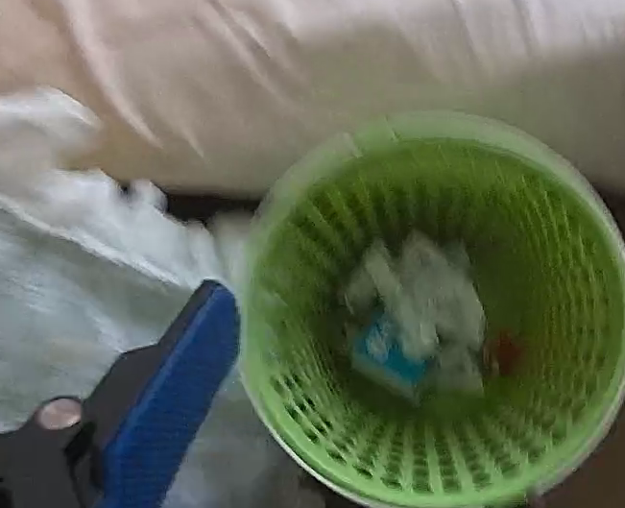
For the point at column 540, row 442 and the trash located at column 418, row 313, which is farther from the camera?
The trash located at column 418, row 313
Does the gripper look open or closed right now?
Only one jaw is clearly in view with nothing held against it, so it looks open.
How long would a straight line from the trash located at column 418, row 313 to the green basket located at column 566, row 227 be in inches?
Roughly 6.9 inches
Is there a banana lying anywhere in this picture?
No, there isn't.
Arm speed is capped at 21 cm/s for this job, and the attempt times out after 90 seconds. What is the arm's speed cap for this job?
The arm's speed is capped at 21 cm/s.
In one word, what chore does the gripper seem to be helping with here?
Cleaning
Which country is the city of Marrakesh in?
Morocco
